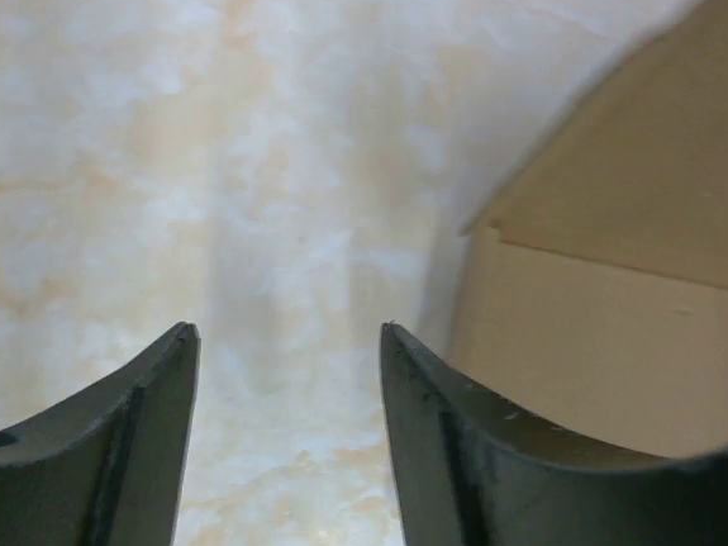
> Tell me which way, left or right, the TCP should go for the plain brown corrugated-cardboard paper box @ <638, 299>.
right
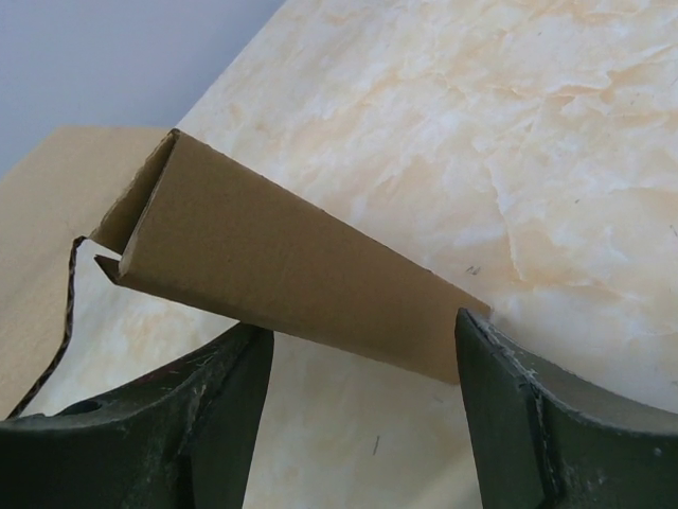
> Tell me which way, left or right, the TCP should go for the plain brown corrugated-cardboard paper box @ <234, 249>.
left
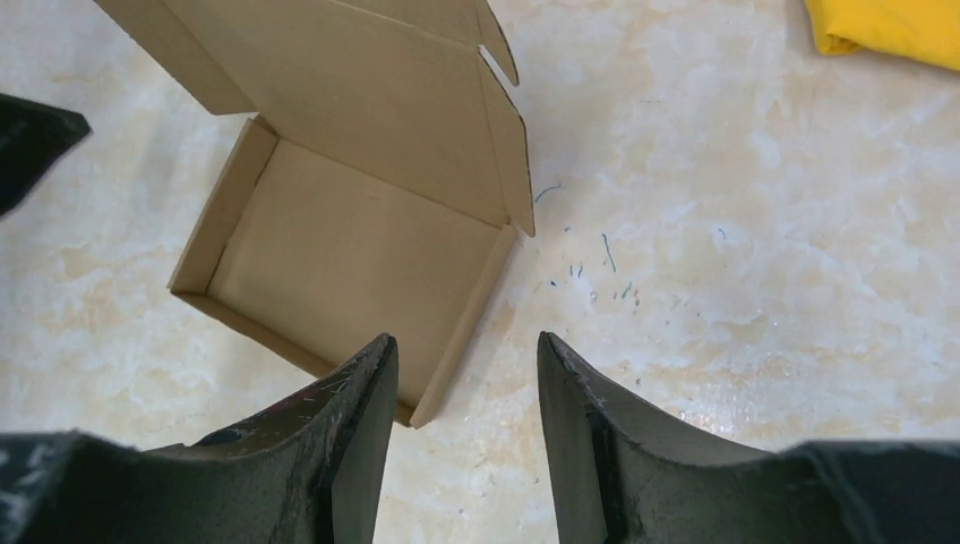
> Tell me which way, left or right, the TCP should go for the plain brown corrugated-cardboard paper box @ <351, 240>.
left
